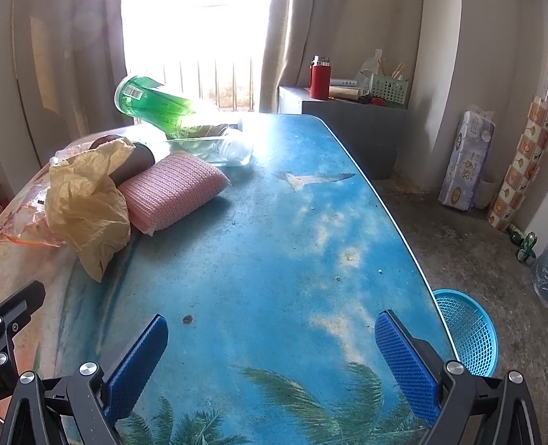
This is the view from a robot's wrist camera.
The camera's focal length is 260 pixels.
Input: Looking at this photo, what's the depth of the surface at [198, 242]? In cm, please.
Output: The surface at [198, 242] sits about 21.3 centimetres away.
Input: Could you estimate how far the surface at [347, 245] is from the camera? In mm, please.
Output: About 217 millimetres.
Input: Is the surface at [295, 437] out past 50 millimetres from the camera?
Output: yes
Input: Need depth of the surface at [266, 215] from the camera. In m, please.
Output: 0.244 metres, roughly.
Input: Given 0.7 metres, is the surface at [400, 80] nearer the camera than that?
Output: no
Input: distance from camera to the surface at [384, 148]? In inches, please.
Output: About 44.6 inches from the camera.
